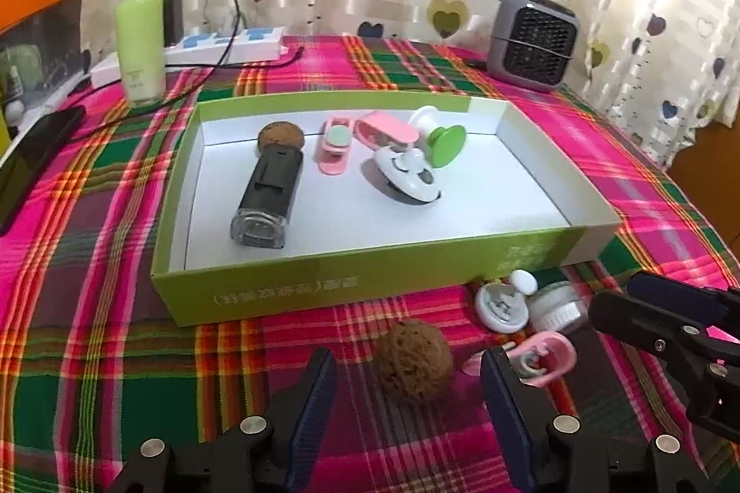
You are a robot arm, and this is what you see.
(1) To reach the dark bottle, does the brown ball need to go left or right, judging by the image?
Solution: left
(2) Is a gripper opening of 4 centimeters too small to fit around the brown ball? True or false?
Solution: false
(3) Which way does the dark bottle have to go in the picture to reach the brown ball? Up or down?
Solution: down
